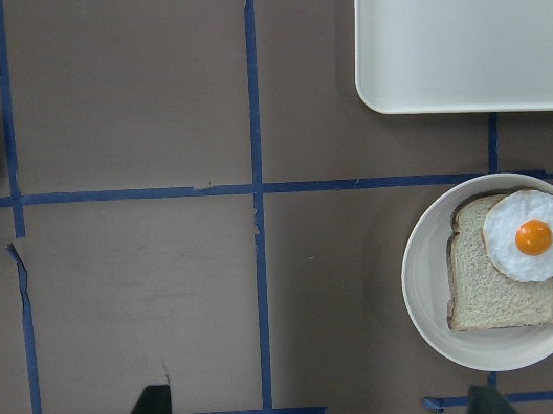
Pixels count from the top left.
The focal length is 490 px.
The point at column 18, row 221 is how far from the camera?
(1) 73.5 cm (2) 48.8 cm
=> 2
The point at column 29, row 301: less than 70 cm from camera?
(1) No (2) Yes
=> 2
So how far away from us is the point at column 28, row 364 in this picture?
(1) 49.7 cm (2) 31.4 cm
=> 1
